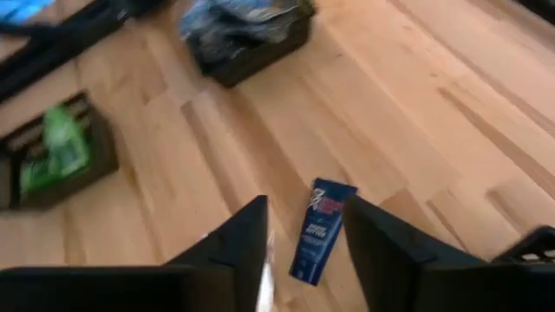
Tell me if the dark blue tube located at (320, 231) is further right than the fingers.
[A] No
[B] Yes
[B] Yes
So how far away from us is the dark blue tube located at (320, 231) in this picture?
[A] 13 cm
[B] 27 cm
[B] 27 cm
Which direction along the image's vertical axis must the gripper shift to point at the dark blue tube located at (320, 231)?
[A] up
[B] down
[B] down
